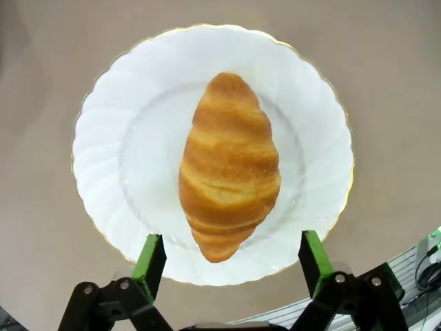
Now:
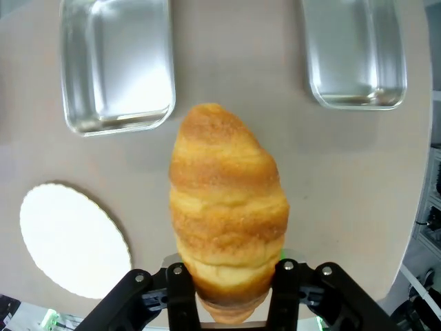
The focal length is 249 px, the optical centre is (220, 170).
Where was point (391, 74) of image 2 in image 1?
out of view
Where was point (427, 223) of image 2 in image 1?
out of view
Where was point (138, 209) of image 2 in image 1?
[339, 33]
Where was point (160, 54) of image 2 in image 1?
out of view
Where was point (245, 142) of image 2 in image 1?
moved
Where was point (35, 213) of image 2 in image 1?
[109, 147]
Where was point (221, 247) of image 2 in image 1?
moved
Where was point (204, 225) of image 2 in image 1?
moved
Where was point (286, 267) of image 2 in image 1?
on the gripper
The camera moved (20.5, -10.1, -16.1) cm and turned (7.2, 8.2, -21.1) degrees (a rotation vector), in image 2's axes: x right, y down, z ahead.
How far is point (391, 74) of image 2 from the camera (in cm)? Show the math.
Match in image 1: out of view, so can't triangulate
Depth by eye ~ 24.1 cm
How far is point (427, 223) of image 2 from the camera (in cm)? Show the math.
Match in image 1: out of view, so can't triangulate
Depth by eye ~ 114.9 cm
